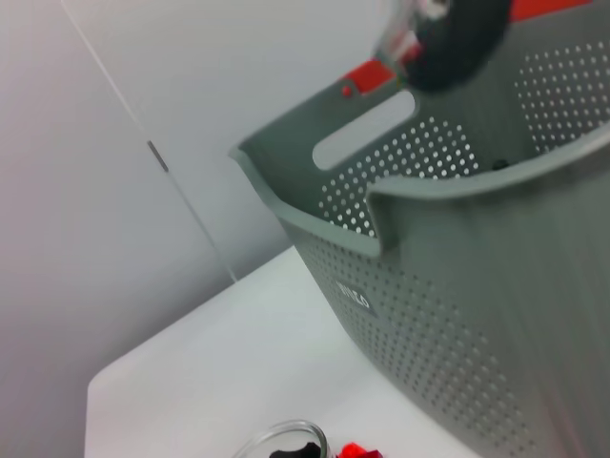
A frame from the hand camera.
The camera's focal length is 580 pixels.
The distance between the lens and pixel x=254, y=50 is 718 mm.
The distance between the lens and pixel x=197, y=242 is 772 mm.
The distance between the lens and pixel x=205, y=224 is 767 mm.
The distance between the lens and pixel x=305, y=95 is 750 mm.
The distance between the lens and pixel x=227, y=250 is 786 mm.
